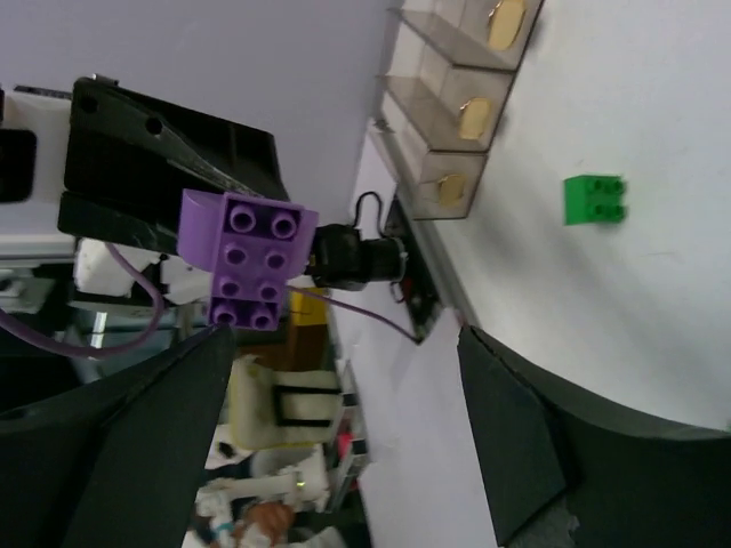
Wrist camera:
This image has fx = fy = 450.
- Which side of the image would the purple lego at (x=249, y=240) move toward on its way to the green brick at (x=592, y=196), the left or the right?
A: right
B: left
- A
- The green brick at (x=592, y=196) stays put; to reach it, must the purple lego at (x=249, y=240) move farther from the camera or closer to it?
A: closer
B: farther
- B
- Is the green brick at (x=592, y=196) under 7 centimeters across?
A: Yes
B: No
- A
